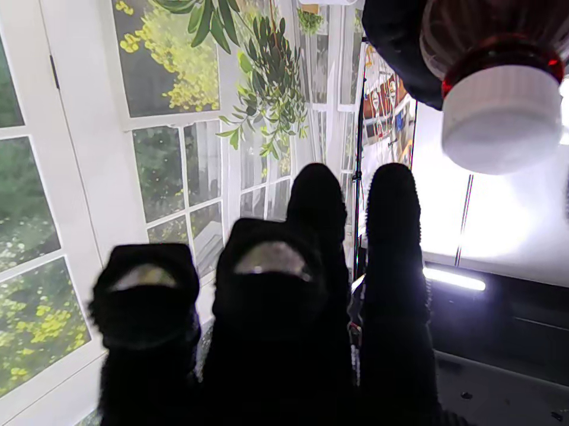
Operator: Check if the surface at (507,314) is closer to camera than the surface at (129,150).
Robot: no
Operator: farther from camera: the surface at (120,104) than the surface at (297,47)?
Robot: no
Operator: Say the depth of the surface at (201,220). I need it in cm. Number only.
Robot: 67.9
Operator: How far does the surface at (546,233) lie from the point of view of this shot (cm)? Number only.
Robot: 249.6
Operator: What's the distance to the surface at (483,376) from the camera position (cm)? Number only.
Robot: 225.1
